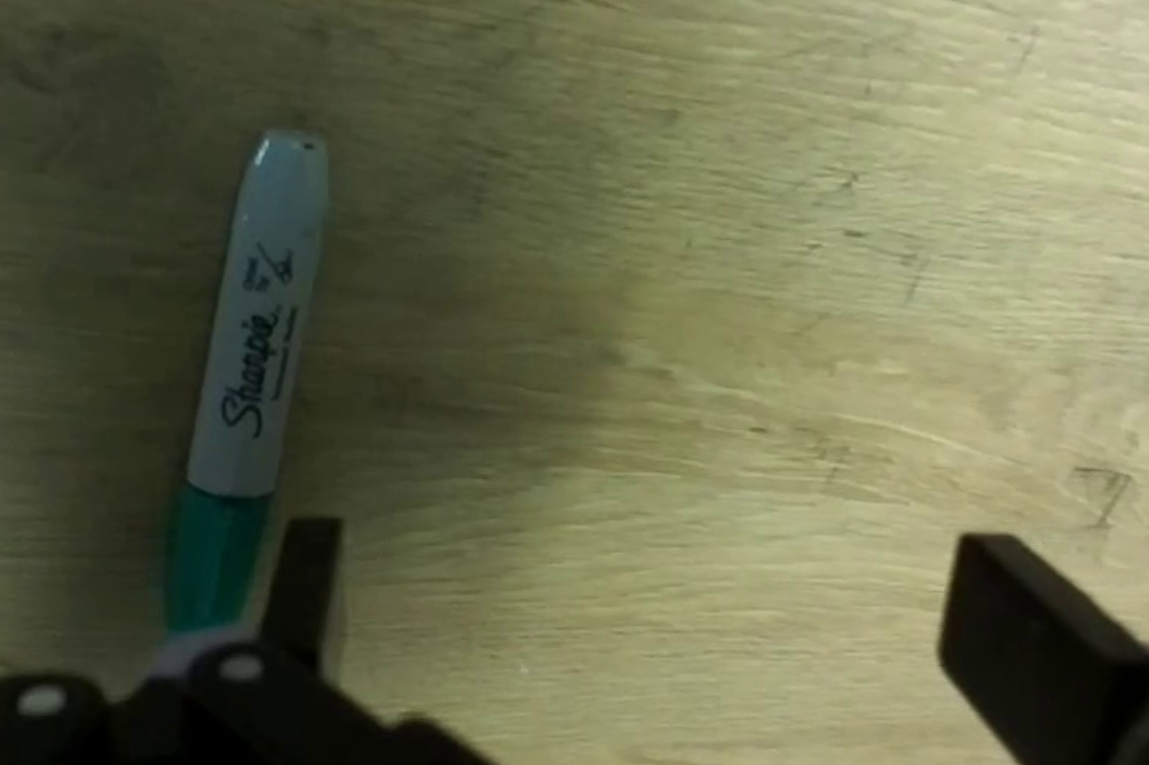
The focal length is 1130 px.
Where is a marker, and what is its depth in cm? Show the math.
Position in the image: (261, 320)
Edges: (205, 377), (291, 394)
Span in the image = √((291 − 205)² + (394 − 377)²) = 88 px
True span ≈ 2.0 cm
Depth = focal length × true span / span in the image = 1130 × 2.0 / 88 = 25.7 cm
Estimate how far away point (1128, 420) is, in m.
0.370
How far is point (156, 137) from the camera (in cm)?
24.0
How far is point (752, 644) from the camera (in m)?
0.378
